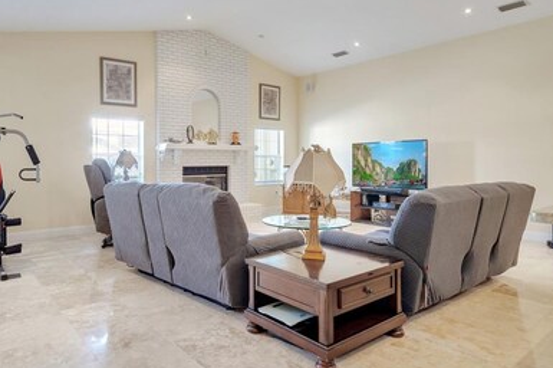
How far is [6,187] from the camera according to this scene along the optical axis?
5.01 m

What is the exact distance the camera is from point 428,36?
636cm

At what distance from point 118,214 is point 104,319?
1224 mm

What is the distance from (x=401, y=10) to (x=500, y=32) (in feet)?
5.23

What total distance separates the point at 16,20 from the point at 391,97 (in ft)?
19.7

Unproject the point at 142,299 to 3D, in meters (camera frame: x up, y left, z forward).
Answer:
(-0.92, 1.09, 3.15)

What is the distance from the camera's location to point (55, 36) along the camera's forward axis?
17.5 ft

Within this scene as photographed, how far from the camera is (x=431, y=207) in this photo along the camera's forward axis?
2715mm

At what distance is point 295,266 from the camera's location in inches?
98.0

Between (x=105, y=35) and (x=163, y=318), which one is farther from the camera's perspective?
(x=105, y=35)

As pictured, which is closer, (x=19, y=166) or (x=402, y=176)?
(x=19, y=166)

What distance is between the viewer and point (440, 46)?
660 centimetres

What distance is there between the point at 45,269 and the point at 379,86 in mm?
6104

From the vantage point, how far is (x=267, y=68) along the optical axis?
825 cm

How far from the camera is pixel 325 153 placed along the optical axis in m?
2.63

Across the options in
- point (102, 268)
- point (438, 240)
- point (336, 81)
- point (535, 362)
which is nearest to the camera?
point (535, 362)

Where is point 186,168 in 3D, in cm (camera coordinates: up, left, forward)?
(29, 166, 697)

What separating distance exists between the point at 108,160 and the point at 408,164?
193 inches

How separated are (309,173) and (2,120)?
4.75 meters

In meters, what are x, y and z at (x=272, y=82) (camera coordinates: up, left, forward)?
(2.20, 0.13, 8.35)

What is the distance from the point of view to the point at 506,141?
607 cm

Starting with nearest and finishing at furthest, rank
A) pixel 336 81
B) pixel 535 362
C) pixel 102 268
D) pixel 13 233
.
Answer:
pixel 535 362 < pixel 102 268 < pixel 13 233 < pixel 336 81

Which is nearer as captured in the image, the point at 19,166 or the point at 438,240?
the point at 438,240
